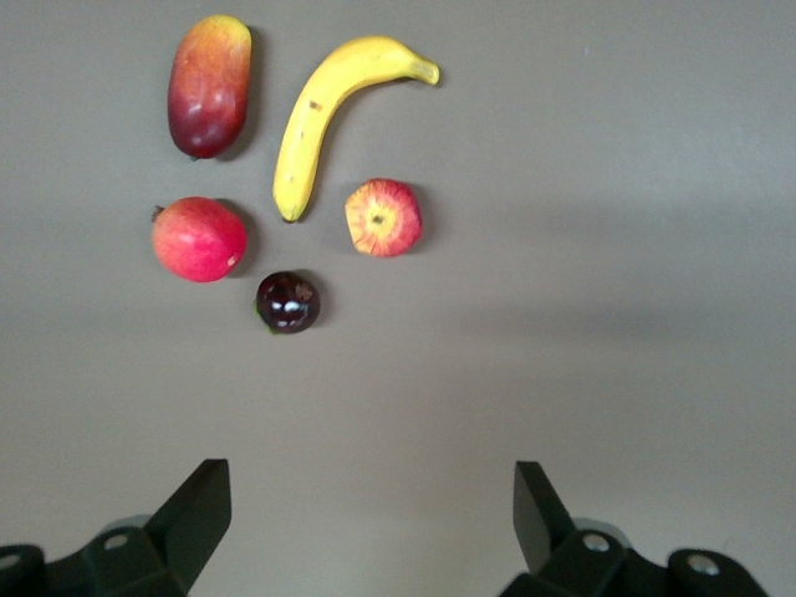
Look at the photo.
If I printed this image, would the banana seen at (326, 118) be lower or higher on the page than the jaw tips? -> higher
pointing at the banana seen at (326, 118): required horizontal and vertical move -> left by 5.6 centimetres, up by 20.0 centimetres
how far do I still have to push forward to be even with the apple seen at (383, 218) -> 25.0 centimetres
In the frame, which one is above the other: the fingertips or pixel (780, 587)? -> the fingertips
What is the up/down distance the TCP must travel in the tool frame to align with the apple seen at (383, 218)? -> up by 11.2 centimetres
